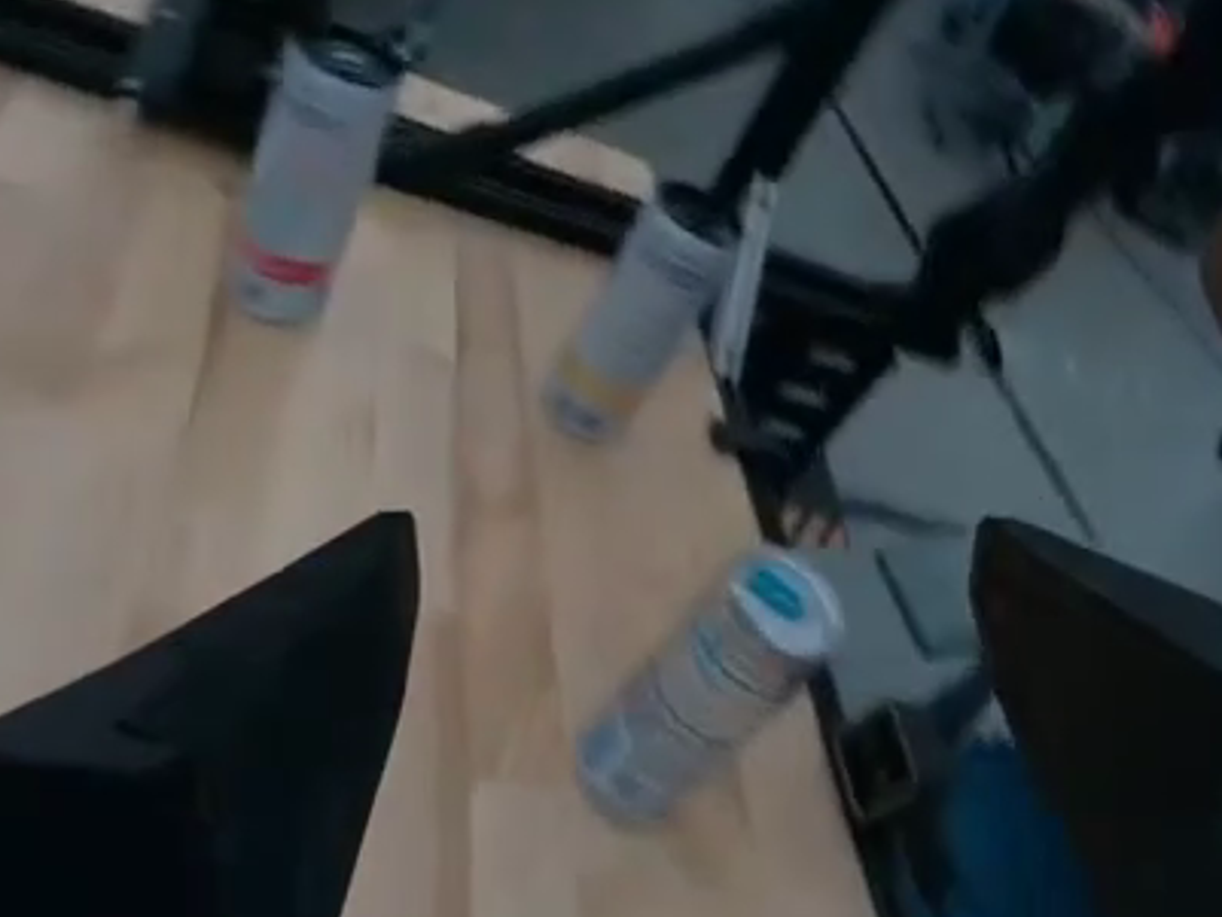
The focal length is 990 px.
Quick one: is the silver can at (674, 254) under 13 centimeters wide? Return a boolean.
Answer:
true
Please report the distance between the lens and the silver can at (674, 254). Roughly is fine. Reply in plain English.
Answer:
52 centimeters.
